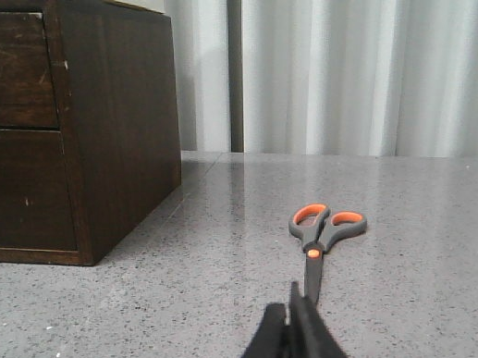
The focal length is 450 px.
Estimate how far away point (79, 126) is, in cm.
34.8
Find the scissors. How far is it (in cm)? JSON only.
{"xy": [318, 228], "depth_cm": 45.2}
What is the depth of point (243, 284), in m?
0.360
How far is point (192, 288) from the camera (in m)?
0.353
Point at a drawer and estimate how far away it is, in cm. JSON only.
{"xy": [30, 207], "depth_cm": 36.4}
